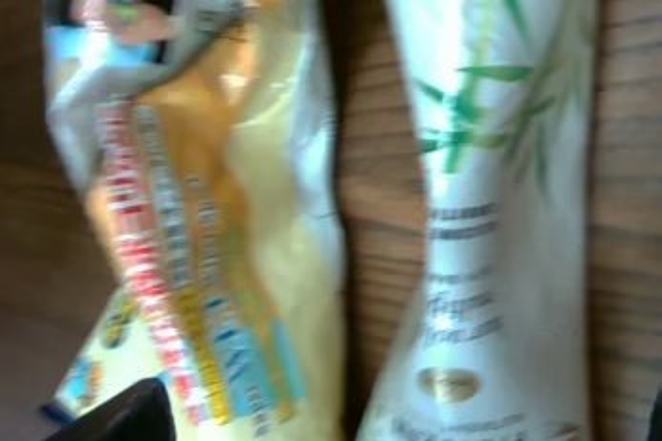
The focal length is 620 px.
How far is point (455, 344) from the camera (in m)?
0.118
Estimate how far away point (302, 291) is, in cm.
17.0
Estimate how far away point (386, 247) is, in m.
0.186
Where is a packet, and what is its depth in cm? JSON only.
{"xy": [189, 79], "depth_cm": 13.8}
